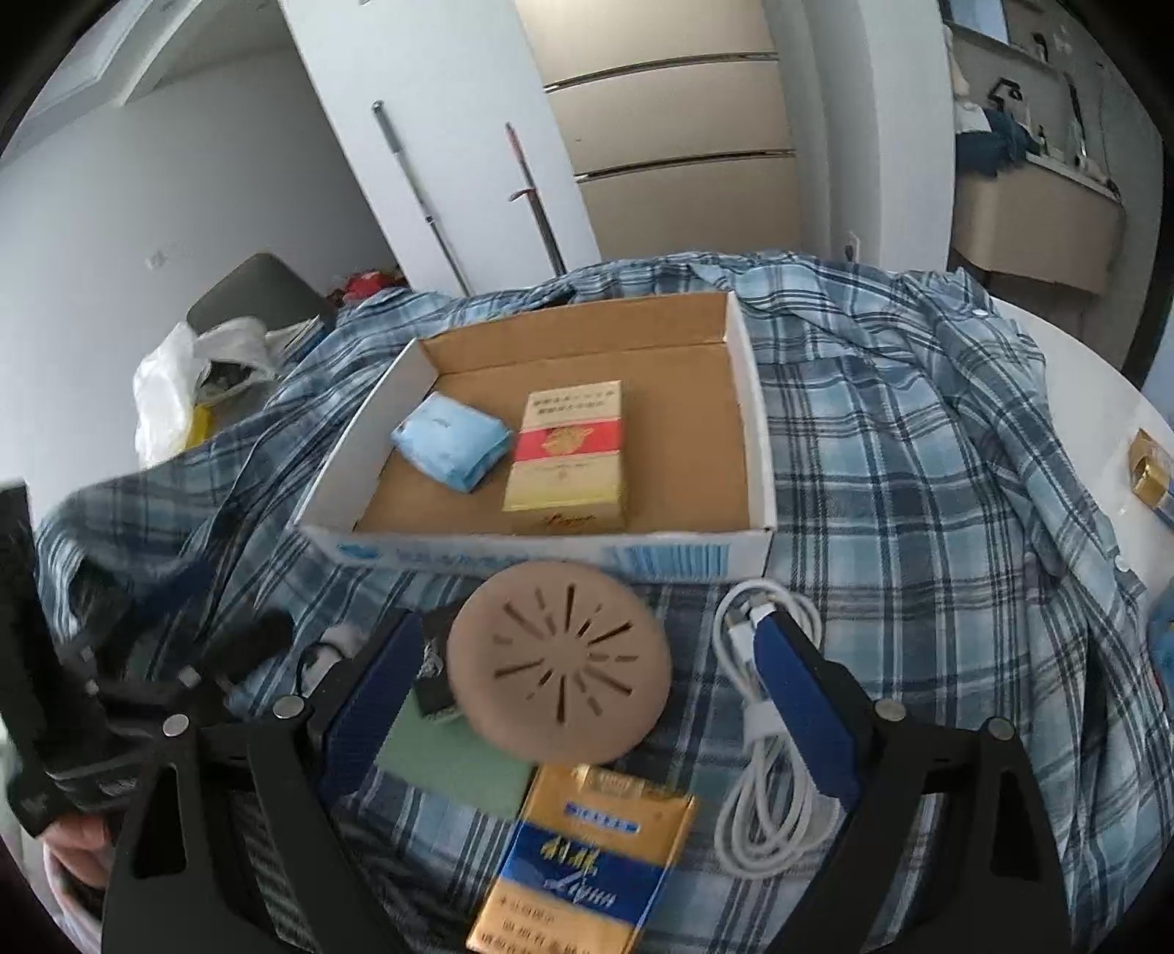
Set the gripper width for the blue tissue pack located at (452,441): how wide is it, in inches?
I'd put it at 1.9 inches.
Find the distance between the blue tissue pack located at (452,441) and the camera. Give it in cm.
Around 24.9 centimeters.
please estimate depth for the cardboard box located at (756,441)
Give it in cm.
18.0 centimeters.
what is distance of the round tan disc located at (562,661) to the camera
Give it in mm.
Roughly 149 millimeters from the viewpoint.
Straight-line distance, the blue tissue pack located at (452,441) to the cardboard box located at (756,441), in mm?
Around 163 millimeters, point to point.
